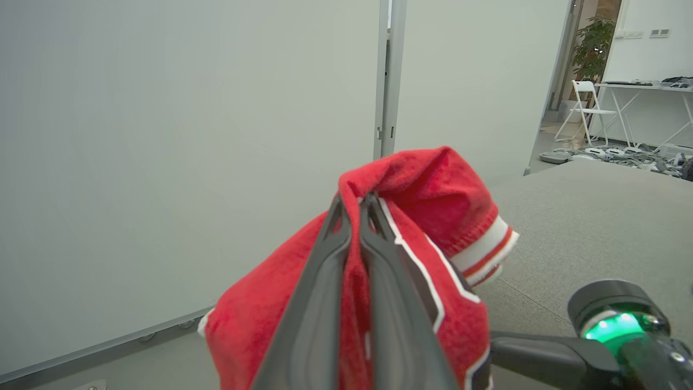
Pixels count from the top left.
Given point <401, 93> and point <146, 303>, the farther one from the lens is point <401, 93>.
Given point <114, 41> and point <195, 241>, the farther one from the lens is point <195, 241>.
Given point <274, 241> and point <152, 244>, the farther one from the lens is point <274, 241>.
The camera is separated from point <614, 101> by 261.8 centimeters.
